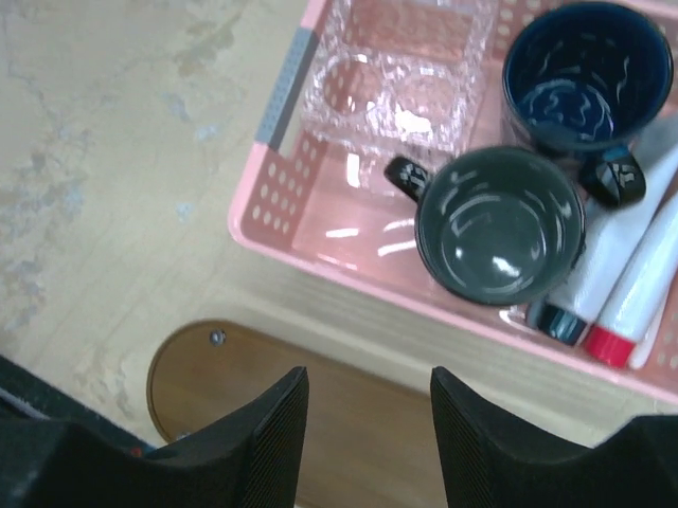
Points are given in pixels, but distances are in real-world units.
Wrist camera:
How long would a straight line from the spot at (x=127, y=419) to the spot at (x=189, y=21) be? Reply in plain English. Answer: My estimate is 345 millimetres.
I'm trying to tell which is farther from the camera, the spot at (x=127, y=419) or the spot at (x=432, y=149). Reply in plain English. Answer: The spot at (x=127, y=419) is further away.
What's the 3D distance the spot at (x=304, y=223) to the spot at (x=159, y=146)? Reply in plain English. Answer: Roughly 152 millimetres.
